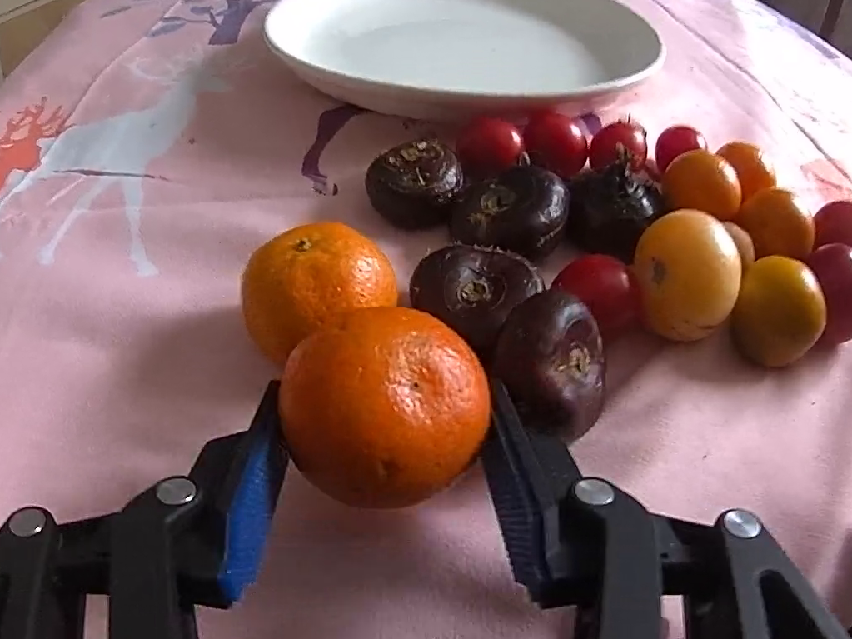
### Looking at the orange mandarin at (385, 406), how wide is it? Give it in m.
Roughly 0.043 metres

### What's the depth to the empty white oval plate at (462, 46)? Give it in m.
Roughly 0.320 metres

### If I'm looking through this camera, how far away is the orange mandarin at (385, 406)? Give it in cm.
Roughly 9.5 centimetres

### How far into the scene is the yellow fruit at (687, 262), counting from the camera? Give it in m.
Roughly 0.140 metres

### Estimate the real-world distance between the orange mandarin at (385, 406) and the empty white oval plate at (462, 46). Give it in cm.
Roughly 29.0 centimetres

